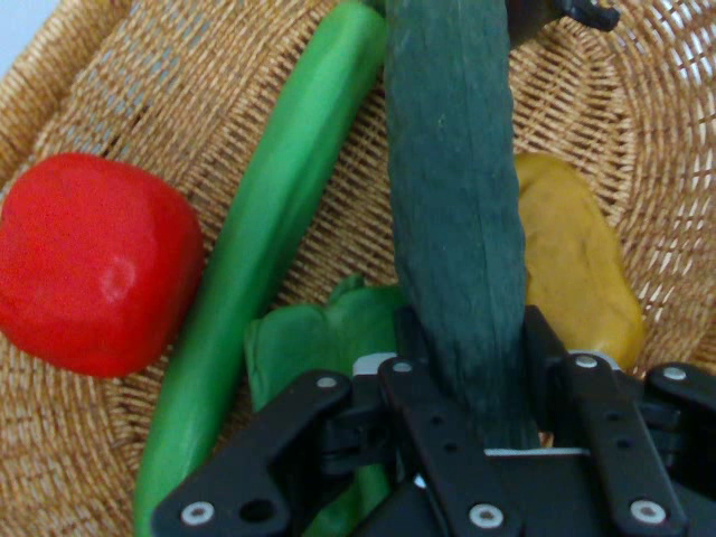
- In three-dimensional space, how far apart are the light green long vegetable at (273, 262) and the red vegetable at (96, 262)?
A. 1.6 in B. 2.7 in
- B
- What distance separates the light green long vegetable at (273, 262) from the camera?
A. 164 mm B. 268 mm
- B
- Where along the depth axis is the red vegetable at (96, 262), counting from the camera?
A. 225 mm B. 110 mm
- A
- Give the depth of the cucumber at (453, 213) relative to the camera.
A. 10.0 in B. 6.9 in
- B
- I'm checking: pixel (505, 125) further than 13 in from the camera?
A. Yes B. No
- B
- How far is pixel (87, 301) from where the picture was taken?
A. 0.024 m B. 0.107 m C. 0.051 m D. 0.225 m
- D
